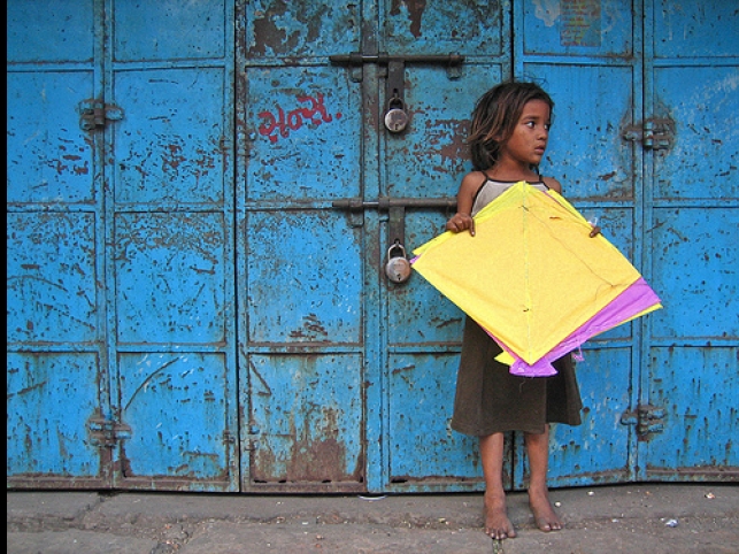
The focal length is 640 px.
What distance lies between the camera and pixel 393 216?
2743mm

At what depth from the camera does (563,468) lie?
2811mm

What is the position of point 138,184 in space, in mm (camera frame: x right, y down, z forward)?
(-1009, -404, 2825)

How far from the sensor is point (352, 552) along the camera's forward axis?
2.41 metres

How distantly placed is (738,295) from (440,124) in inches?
59.5

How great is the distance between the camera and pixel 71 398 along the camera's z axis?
9.40ft

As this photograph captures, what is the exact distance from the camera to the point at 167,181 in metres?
2.82

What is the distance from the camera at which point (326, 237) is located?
110 inches

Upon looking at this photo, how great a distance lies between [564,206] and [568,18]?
95 cm

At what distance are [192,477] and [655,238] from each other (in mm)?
2292

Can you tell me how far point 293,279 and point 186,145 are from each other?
75 cm

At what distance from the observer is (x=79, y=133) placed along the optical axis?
2830 millimetres

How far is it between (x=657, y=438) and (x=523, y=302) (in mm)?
1164

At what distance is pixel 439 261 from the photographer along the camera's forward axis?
7.55 feet

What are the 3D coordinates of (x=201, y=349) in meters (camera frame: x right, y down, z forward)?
(-0.73, 0.32, 2.82)

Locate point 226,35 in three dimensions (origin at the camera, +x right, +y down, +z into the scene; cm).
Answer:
(-61, -104, 278)

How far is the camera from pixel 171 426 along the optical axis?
2849mm

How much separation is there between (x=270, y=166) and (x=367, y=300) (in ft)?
2.35
